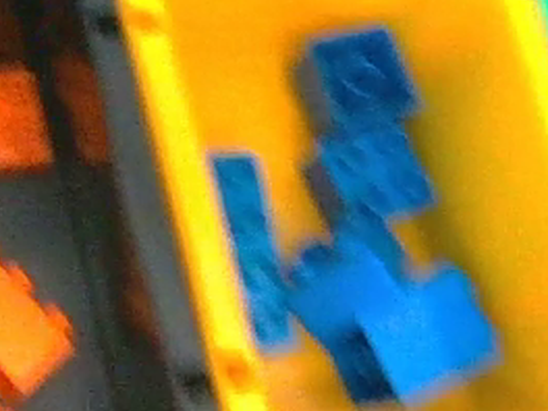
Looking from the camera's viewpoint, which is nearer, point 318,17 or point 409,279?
point 409,279

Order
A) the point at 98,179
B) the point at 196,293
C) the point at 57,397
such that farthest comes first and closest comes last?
the point at 57,397 > the point at 98,179 > the point at 196,293

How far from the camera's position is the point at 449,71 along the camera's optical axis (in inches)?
10.76

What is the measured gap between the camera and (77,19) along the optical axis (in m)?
0.20

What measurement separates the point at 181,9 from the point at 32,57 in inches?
1.94

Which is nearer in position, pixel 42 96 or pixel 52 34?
pixel 52 34

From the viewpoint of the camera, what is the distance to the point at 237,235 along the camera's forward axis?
25.2 centimetres

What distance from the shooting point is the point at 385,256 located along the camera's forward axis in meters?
0.26

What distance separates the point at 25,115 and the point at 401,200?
12.6 centimetres

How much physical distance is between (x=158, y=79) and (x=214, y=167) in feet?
0.21

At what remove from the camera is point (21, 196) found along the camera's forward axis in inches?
10.02

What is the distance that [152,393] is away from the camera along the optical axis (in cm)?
20.0

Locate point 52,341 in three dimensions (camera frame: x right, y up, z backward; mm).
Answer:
(-60, -37, -215)

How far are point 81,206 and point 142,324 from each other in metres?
0.06

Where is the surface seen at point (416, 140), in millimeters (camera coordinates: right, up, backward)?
(49, 22, -294)

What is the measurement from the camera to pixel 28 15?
0.23m

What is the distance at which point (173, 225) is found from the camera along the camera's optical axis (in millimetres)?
189

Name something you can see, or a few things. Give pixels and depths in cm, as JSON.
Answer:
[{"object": "yellow bin", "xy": [148, 75], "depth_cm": 19.8}]
